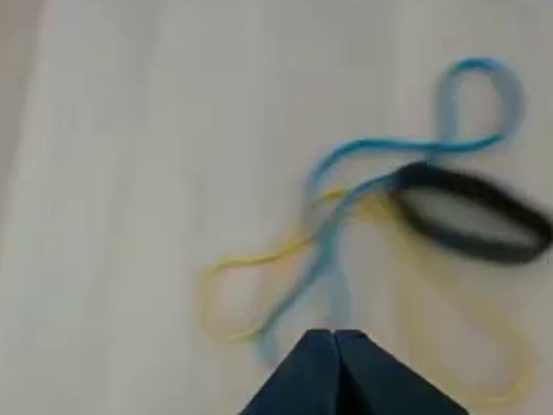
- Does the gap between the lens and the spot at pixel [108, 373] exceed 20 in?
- Nope
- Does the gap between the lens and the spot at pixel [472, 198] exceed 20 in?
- Nope
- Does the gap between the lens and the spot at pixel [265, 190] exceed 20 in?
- Nope
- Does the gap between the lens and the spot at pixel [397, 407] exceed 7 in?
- Nope
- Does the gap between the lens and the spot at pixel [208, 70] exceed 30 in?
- Nope
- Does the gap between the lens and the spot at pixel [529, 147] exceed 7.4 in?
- Yep
